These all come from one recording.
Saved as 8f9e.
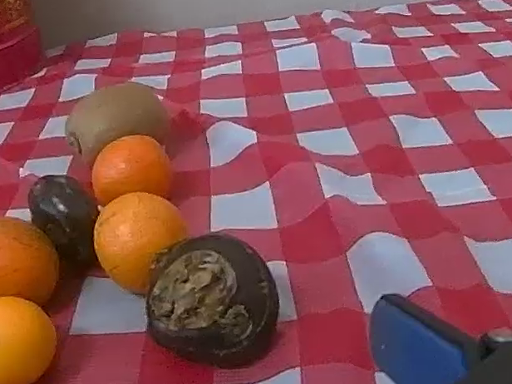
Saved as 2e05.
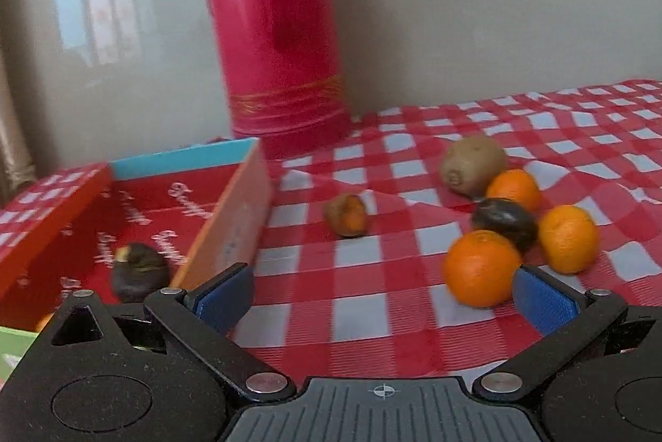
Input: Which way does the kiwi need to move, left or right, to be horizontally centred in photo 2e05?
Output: left
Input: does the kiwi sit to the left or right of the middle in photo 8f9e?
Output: left
